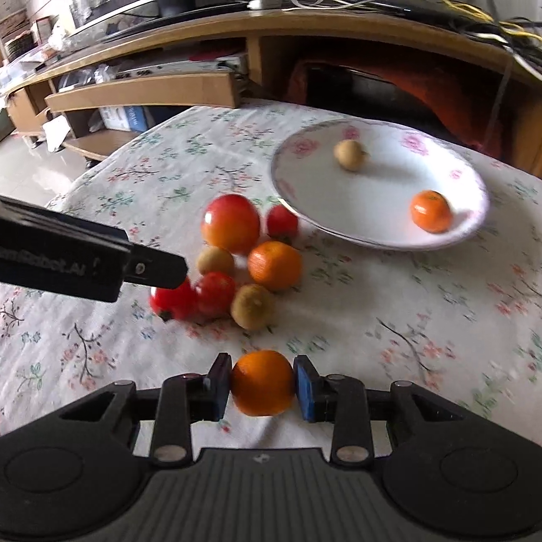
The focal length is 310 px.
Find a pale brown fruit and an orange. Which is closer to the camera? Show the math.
Pale brown fruit: pixel (252, 309), depth ≈ 17.8 cm
Orange: pixel (261, 377), depth ≈ 12.5 cm
Depths: 12.5 < 17.8
Closer to the camera: orange
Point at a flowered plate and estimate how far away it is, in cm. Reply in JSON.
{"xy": [363, 207], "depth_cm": 23.3}
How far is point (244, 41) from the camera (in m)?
0.401
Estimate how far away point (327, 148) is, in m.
0.272
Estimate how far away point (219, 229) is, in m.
0.204
